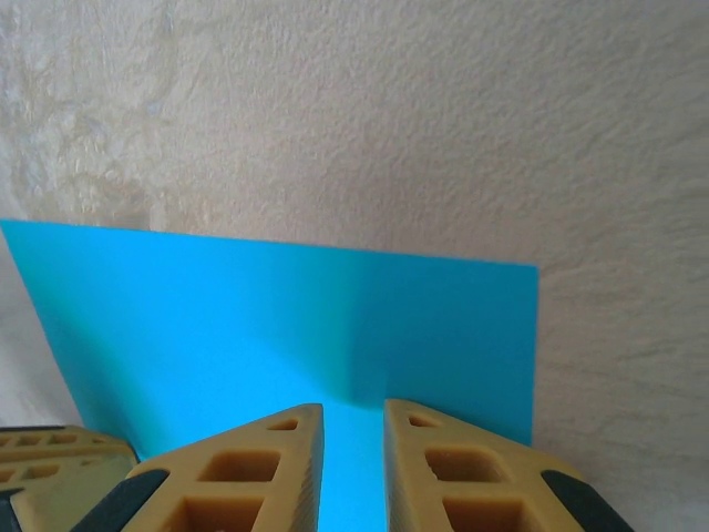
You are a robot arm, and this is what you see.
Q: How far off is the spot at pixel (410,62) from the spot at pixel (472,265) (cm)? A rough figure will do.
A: 3cm
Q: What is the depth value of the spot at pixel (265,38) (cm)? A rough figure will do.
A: 8cm
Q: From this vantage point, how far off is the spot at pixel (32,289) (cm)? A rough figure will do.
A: 17cm
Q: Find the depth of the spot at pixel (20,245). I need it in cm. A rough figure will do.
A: 16cm
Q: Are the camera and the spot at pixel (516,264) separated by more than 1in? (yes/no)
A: Yes
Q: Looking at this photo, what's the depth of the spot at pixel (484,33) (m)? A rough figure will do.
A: 0.06m
